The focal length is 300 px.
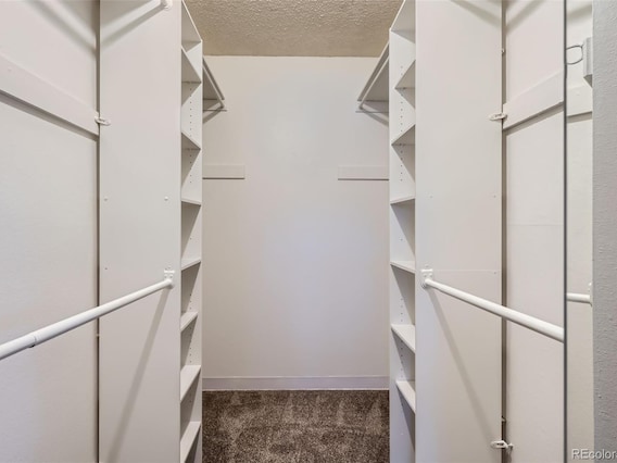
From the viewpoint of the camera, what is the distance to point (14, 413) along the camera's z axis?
80 cm

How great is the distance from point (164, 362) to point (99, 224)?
24.6 inches

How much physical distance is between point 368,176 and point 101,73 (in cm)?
165

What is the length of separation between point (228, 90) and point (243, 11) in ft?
1.78

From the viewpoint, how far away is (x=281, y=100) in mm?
2149

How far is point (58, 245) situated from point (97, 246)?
213 millimetres

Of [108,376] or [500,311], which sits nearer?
[500,311]

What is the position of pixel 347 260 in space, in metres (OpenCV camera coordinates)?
(0.28, 0.21, 2.18)

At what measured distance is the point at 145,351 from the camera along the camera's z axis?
1.18 metres

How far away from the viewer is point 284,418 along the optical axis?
1826 millimetres

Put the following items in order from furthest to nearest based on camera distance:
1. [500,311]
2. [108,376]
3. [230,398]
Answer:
[230,398] > [108,376] > [500,311]

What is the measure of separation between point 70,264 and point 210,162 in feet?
4.12

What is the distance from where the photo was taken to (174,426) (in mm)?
1175

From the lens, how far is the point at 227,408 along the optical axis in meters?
1.92

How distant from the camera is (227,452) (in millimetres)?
1564

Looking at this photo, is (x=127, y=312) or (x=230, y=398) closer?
(x=127, y=312)

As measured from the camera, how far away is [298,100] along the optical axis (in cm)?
216

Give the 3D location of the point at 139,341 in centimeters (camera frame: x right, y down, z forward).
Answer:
(-69, 45, 118)

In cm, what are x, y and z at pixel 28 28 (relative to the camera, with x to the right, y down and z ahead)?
(-85, -62, 86)

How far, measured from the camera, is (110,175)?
117 cm

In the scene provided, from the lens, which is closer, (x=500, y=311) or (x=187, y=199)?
(x=500, y=311)

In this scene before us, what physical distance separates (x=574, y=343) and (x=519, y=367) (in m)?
0.79

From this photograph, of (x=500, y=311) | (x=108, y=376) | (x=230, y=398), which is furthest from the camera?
(x=230, y=398)
